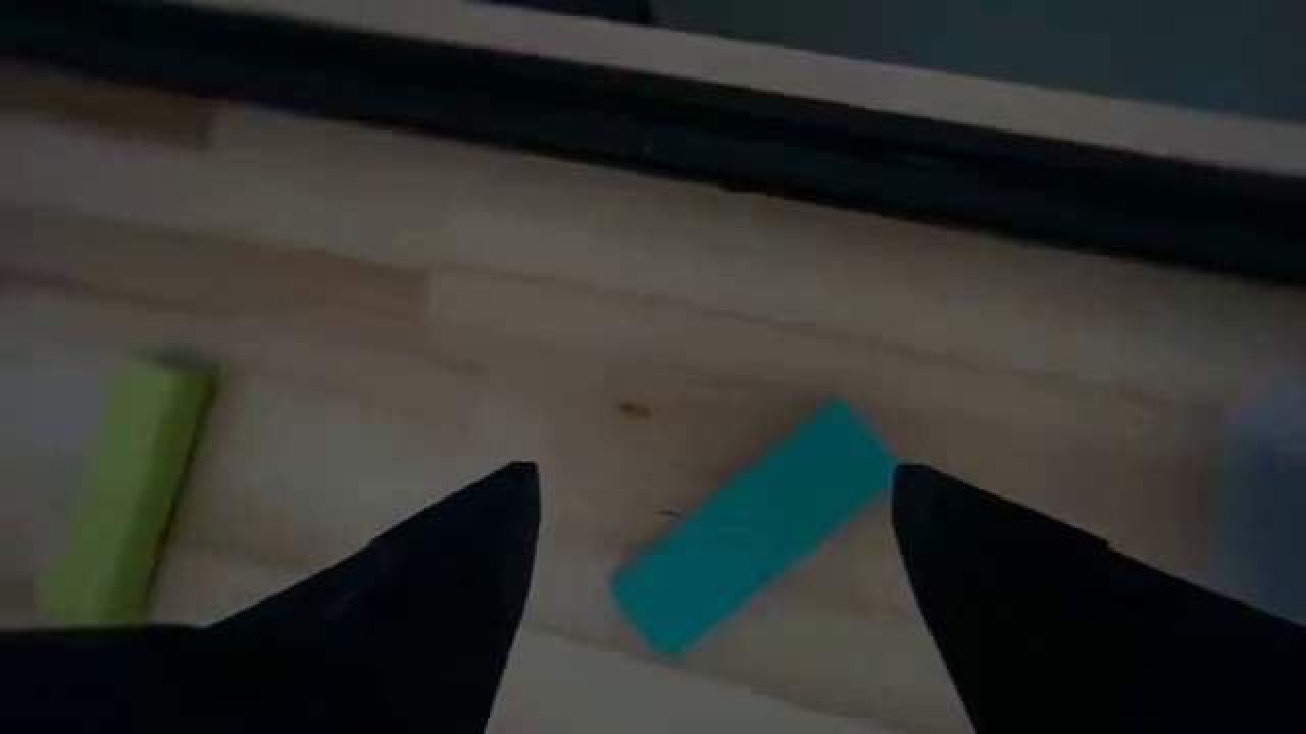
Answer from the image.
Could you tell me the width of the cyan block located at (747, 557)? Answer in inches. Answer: roughly 1.0 in
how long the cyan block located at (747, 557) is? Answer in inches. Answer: Maybe 3.0 in.
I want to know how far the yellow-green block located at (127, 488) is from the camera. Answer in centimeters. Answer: Close to 18.3 cm.
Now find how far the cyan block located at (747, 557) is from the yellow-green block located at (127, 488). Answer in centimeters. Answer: About 17.2 cm.
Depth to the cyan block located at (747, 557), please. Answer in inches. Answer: About 6.4 in.
